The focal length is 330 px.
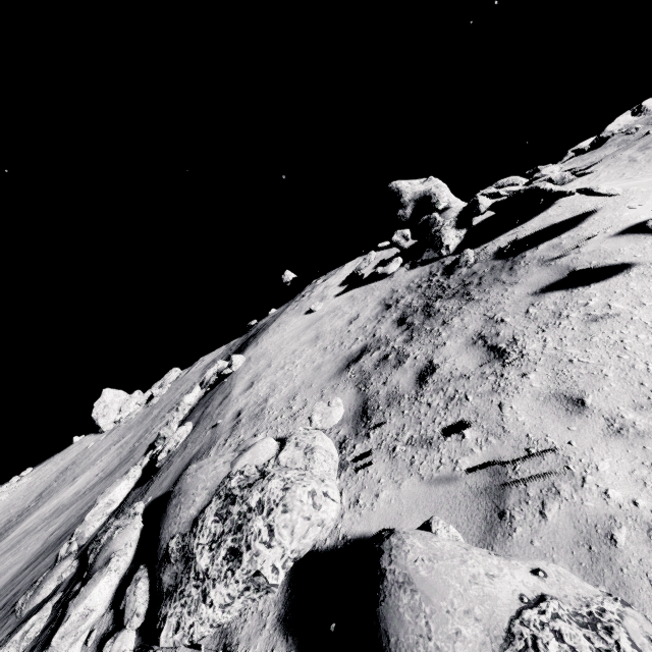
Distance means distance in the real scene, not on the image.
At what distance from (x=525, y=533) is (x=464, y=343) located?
307cm

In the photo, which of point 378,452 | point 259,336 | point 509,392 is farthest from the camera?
point 259,336

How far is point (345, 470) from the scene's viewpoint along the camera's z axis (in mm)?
4262

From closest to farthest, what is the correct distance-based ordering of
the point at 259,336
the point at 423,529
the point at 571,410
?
1. the point at 423,529
2. the point at 571,410
3. the point at 259,336

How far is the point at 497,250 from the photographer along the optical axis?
7.86 m

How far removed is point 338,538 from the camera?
135 inches

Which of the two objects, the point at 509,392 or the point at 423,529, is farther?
the point at 509,392

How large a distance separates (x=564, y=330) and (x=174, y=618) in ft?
17.6

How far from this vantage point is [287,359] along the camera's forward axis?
344 inches

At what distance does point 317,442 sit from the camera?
12.5 ft

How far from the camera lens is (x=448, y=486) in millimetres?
3211

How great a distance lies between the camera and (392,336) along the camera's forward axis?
22.6 feet

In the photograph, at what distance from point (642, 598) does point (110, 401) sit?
3474 cm

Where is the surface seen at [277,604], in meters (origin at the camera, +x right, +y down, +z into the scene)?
(-0.47, 2.73, 3.20)

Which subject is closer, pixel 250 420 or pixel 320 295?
pixel 250 420

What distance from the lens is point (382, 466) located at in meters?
3.95

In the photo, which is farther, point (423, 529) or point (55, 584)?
point (55, 584)

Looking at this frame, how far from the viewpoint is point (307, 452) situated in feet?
11.8

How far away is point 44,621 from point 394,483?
659 cm

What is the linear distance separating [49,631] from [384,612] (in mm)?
5996

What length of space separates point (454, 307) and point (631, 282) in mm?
2656

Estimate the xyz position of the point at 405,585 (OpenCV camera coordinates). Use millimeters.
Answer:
(550, 1782, 2240)

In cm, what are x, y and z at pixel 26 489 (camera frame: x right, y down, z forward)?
(-2274, 1244, 2480)
